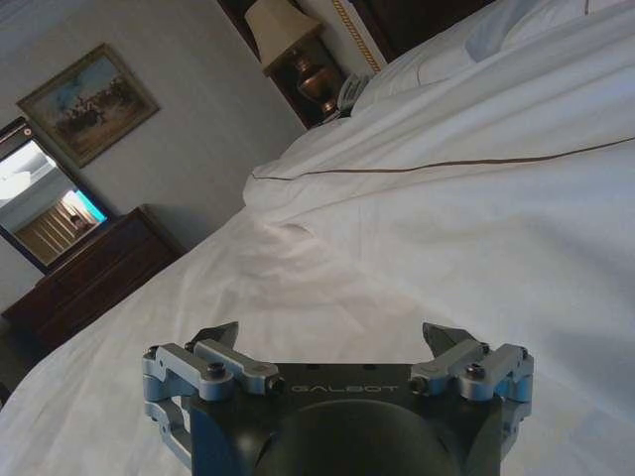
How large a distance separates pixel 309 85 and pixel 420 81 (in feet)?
3.728

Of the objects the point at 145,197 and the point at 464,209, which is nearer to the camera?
the point at 464,209

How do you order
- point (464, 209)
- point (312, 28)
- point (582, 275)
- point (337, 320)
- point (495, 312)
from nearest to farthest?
point (582, 275), point (495, 312), point (464, 209), point (337, 320), point (312, 28)

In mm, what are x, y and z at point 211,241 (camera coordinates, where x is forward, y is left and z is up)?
(1400, 364, -1)

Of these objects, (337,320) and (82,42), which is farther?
(82,42)

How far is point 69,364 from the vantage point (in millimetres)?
1098

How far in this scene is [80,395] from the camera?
80.7 cm

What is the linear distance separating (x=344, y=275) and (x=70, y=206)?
10.310 ft

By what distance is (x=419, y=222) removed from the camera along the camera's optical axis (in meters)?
0.360

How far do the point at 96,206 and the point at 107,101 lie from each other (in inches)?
32.50

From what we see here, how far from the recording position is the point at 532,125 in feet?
1.134

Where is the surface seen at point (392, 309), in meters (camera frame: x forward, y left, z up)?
(0.410, -0.084, -0.073)

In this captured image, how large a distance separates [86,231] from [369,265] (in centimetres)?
320.9

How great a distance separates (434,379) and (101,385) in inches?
33.19

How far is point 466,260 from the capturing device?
300 millimetres

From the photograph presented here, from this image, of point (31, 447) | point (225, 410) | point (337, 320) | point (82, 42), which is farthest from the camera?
point (82, 42)

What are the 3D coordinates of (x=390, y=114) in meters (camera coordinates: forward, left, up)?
(0.705, -0.141, 0.231)

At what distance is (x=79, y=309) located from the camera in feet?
8.906

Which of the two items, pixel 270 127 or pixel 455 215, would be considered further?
pixel 270 127

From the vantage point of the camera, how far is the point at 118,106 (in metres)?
3.031

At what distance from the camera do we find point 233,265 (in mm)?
849

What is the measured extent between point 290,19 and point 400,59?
742mm

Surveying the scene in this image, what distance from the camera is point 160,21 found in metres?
3.039
